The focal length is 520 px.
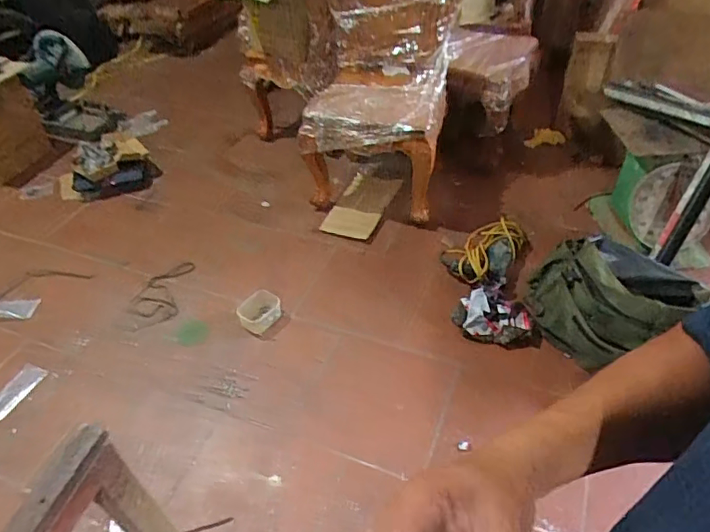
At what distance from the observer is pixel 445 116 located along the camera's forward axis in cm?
212.0

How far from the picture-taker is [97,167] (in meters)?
2.185

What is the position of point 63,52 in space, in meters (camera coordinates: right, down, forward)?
(-1.316, -0.965, 2.366)

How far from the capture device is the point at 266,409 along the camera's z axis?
154.8cm

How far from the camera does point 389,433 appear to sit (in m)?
1.565

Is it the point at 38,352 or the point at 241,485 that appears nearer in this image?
the point at 241,485

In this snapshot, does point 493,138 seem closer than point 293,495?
No

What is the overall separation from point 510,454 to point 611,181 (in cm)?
247.2

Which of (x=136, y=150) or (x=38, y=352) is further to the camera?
(x=136, y=150)

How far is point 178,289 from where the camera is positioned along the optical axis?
1878 millimetres

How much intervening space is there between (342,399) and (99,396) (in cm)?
74.2

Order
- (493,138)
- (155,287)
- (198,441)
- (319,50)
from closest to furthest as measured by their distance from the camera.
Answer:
(198,441) < (155,287) < (319,50) < (493,138)

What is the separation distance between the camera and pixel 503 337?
169.4cm

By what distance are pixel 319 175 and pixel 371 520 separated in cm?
131.4

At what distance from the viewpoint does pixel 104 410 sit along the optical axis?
5.205 ft

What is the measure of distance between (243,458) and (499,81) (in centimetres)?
178.6

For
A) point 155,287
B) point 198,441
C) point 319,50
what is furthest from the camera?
point 319,50

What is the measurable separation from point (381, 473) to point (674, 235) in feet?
4.214

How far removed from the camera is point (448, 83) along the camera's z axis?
2191 millimetres

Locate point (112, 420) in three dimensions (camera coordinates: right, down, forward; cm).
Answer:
(-73.6, 46.8, 158.9)

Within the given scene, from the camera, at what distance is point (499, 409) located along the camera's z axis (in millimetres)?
1572

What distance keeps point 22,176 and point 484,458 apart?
2599 mm

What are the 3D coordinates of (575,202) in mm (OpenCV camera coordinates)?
(982, -284, 2333)
